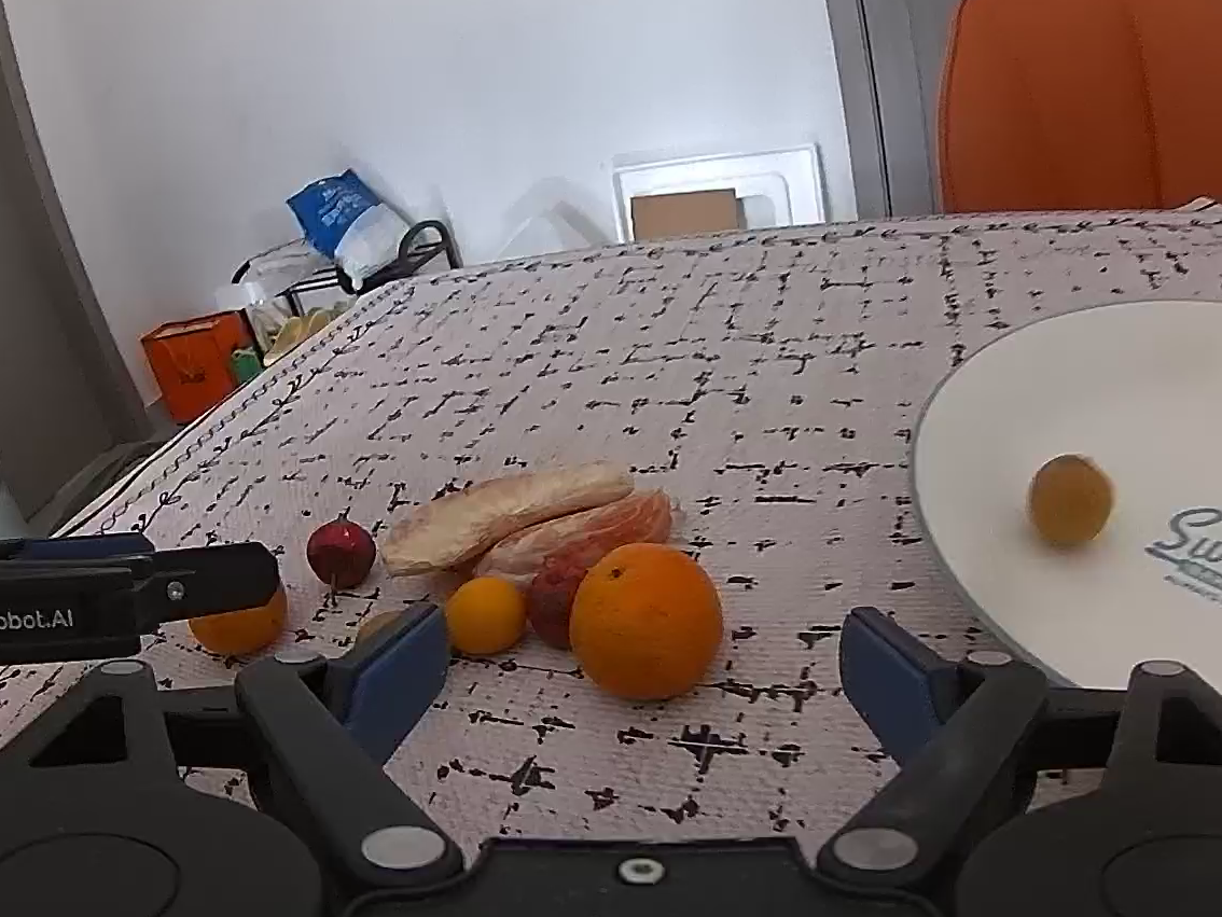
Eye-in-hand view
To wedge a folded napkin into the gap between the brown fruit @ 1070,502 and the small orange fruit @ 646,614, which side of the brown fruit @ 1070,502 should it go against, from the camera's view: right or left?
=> left
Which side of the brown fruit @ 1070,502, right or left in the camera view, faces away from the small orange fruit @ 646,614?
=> right
